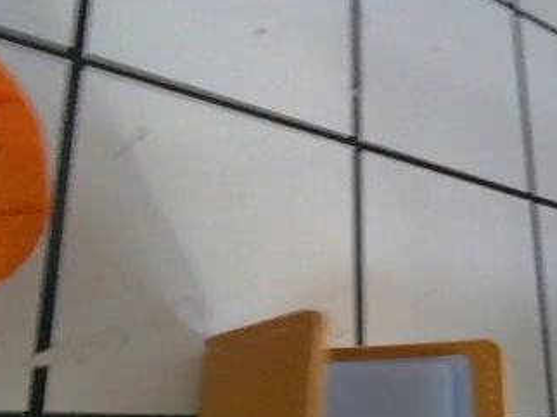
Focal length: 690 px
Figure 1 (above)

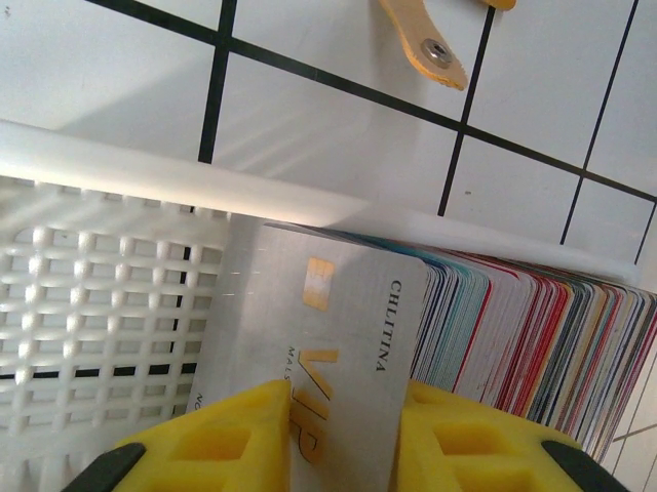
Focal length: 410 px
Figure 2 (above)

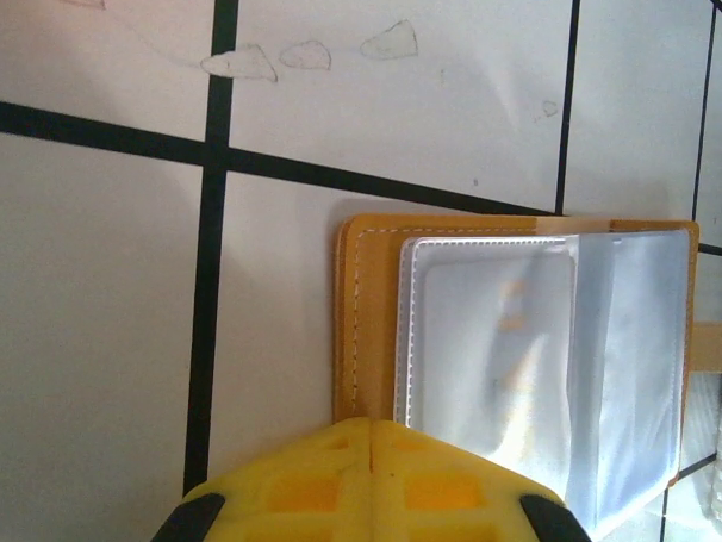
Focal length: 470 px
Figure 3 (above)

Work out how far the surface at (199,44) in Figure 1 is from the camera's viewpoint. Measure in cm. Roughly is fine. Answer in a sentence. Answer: It's roughly 23 cm from the lens.
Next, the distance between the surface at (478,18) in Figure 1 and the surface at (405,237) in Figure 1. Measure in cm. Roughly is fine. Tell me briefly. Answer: Estimated: 13 cm.
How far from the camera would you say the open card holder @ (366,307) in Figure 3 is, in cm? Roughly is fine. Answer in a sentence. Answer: I'd say 9 cm.
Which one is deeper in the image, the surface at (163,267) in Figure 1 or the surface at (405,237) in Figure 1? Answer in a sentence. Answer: The surface at (405,237) in Figure 1 is further.
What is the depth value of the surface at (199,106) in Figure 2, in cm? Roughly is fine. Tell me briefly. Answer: Somewhere near 11 cm.
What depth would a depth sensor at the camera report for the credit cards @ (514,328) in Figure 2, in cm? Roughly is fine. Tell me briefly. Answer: Approximately 12 cm.
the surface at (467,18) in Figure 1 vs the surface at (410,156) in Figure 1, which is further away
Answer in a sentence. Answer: The surface at (467,18) in Figure 1 sits farther back.
